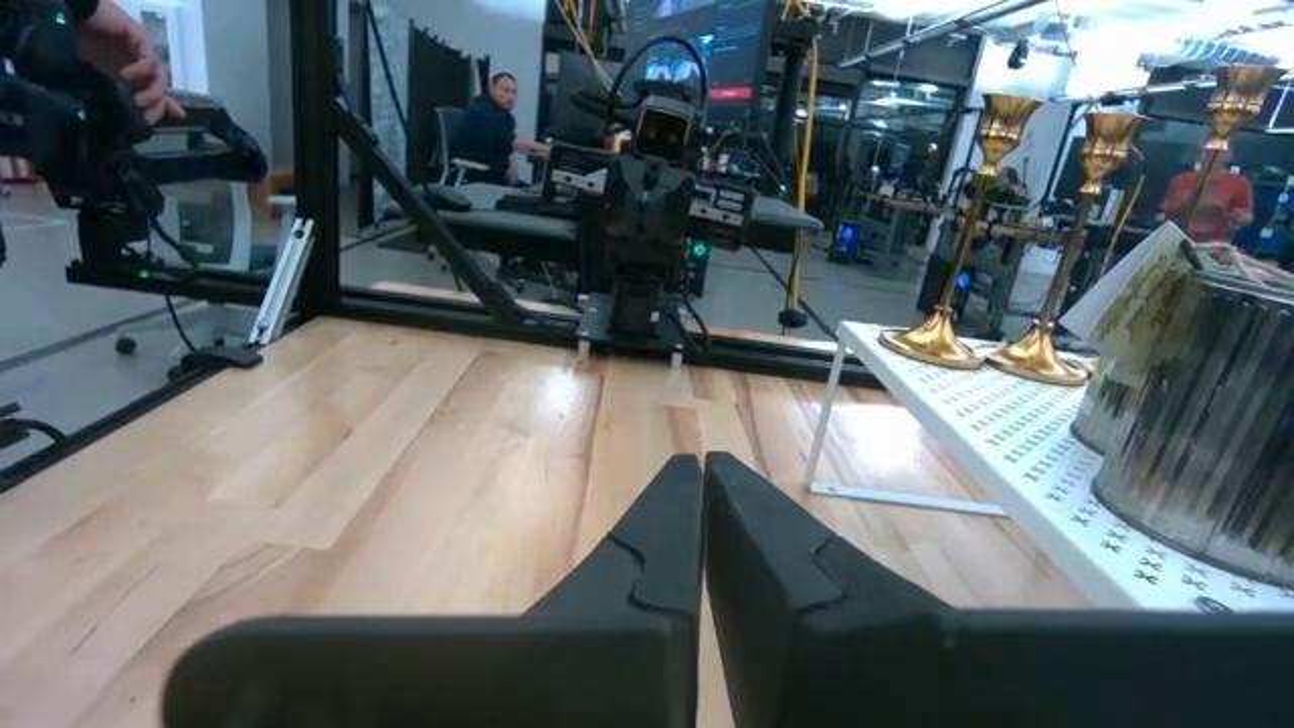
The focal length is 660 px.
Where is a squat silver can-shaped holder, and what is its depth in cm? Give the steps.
Pixel: (1197, 472)
Opposite edges: (1193, 276), (1193, 555)
Size in the image = 555 − 276 = 279 px
Actual size ≈ 9.8 cm
Depth = focal length × actual size / size in the image = 660 × 9.8 / 279 = 23.2 cm
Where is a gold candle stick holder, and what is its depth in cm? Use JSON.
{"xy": [927, 342], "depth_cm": 42.6}
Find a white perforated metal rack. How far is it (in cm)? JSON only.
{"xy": [995, 415], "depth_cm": 33.6}
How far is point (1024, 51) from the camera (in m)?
4.226
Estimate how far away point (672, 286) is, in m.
0.760
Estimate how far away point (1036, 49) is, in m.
4.247
